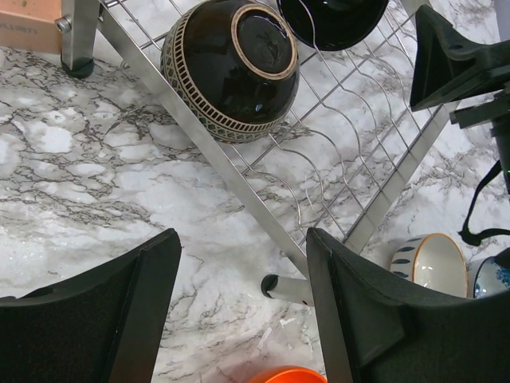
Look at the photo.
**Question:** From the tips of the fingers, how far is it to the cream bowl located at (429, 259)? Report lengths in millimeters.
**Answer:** The gap is 356 mm.

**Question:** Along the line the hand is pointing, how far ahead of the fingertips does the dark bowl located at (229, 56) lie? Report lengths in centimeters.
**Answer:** It's 11.6 cm.

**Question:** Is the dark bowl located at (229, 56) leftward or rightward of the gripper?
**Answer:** Hmm, left.

